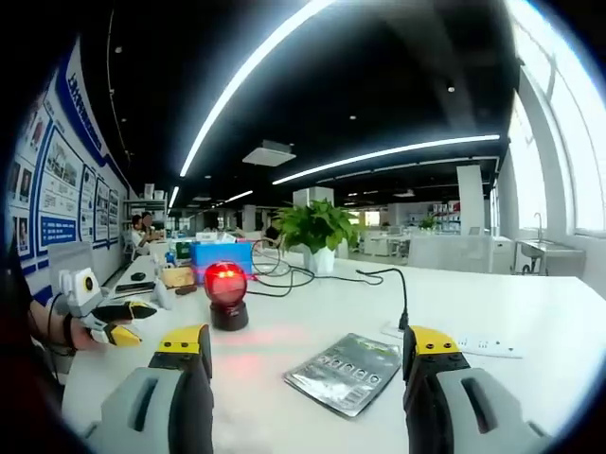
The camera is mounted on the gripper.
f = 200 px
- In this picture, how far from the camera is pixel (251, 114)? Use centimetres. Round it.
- Pixel (251, 114) sits about 263 cm away.
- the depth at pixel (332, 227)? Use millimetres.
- I'd estimate 759 mm.
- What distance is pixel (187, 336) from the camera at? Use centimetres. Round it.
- Around 8 cm.
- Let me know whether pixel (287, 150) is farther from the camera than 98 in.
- Yes.
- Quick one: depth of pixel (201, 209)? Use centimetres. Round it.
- I'd estimate 543 cm.
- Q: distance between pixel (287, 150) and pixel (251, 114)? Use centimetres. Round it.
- Best guess: 125 cm.
